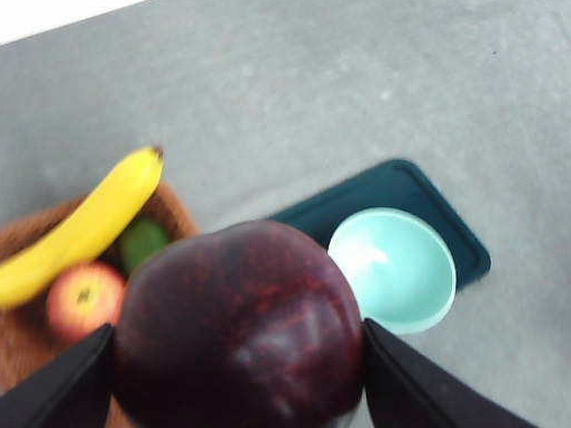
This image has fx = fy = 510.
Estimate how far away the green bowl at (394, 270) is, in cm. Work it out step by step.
Actual size ≈ 12.7 cm
Opposite edges: (366, 209), (429, 327)
Size in pixels = √((429 - 366)² + (327 - 209)²) = 134 px
Distance = focal length × actual size / size in pixels = 510 × 12.7 / 134 = 48.3 cm
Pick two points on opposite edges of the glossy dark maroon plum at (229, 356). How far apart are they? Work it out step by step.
Actual size ≈ 5.3 cm
Opposite edges: (113, 388), (360, 321)
Size in pixels = √((360 - 113)² + (388 - 321)²) = 256 px
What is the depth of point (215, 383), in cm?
9.3
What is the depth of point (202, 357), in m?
0.094
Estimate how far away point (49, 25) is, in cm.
64.6
